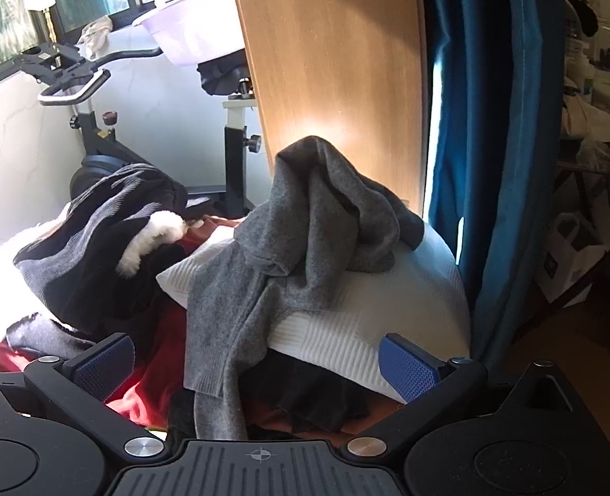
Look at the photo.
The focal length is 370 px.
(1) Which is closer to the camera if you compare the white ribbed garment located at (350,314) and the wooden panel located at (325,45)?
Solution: The white ribbed garment.
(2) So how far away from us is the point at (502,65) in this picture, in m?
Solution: Roughly 0.423 m.
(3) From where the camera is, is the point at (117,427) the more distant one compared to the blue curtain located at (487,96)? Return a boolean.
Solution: False
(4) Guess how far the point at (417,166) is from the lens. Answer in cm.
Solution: Roughly 70.8 cm.
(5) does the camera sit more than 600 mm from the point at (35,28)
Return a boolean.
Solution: True
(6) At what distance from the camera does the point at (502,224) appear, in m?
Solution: Roughly 0.474 m.
